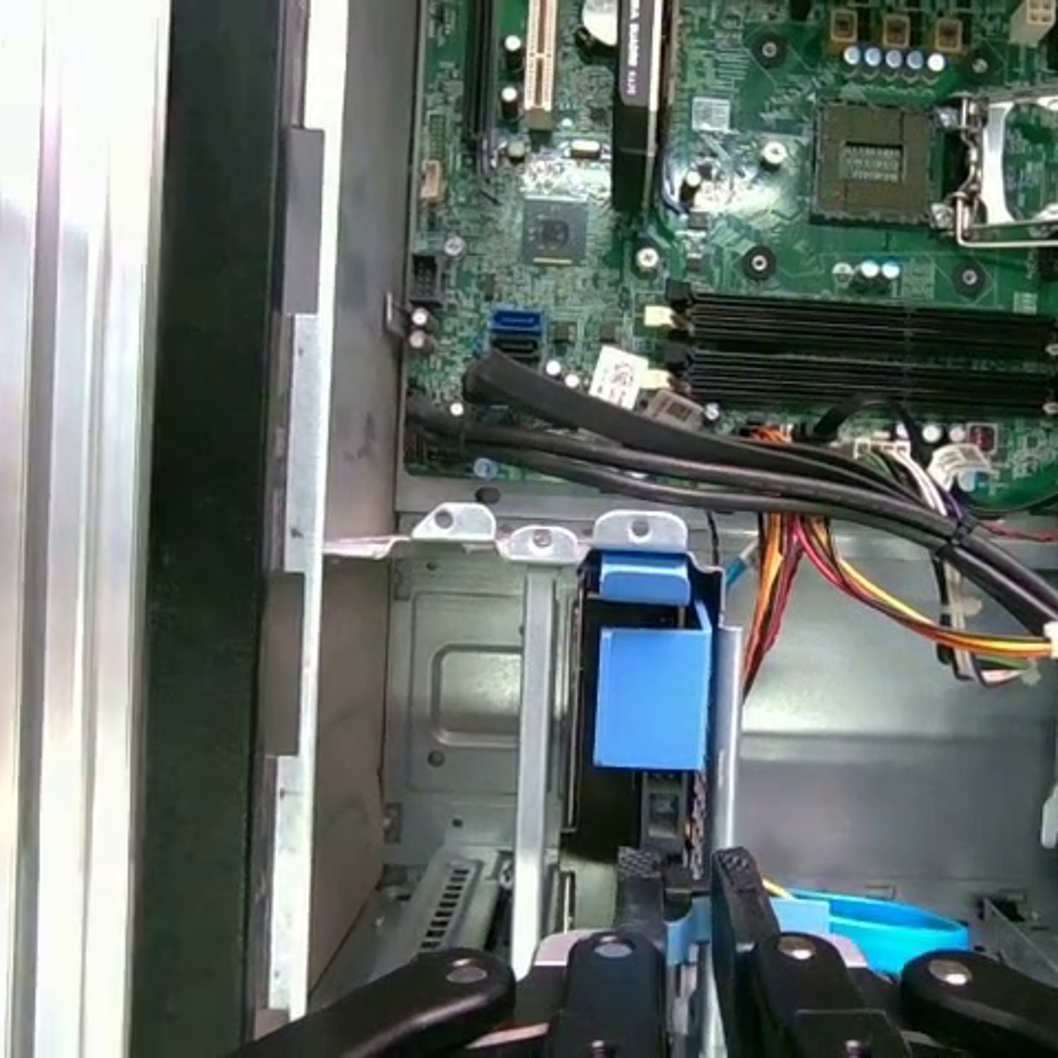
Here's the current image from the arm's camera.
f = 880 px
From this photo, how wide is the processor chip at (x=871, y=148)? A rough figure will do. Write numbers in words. Forty-one millimetres.
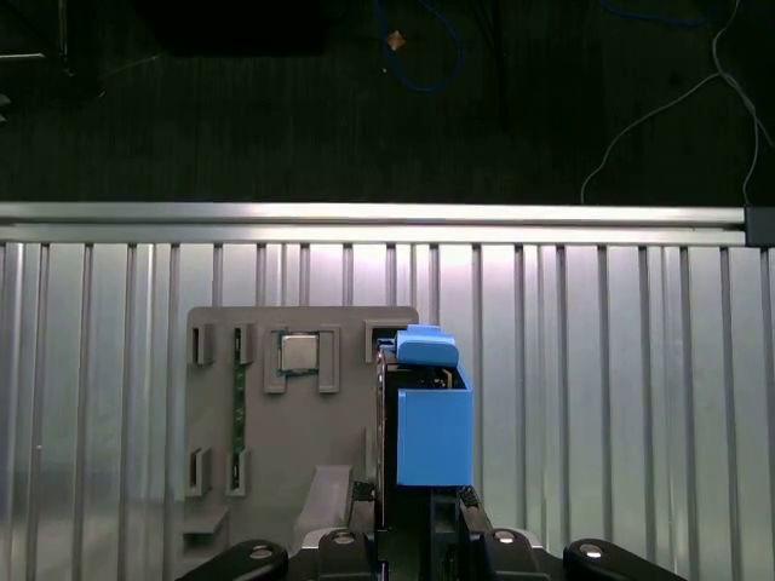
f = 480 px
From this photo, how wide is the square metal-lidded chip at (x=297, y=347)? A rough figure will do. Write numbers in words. Thirty-one millimetres.
